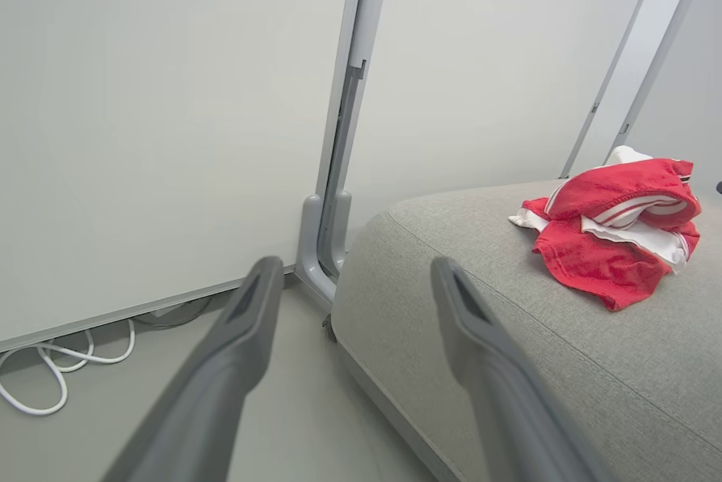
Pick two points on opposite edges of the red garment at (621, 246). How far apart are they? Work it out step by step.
True size ≈ 14.7 cm
Endpoints: (603, 167), (635, 302)
Apparent size = √((635 − 603)² + (302 − 167)²) = 139 px
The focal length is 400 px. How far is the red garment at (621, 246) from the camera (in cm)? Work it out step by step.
Distance from the camera = focal length × true size / apparent size = 400 × 14.7 / 139 = 42.3 cm
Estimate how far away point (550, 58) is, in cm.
107.0
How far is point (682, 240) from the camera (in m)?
0.45
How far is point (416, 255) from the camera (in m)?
0.49
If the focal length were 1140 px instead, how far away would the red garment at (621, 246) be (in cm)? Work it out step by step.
Distance from the camera = focal length × true size / apparent size = 1140 × 14.7 / 139 = 120.6 cm
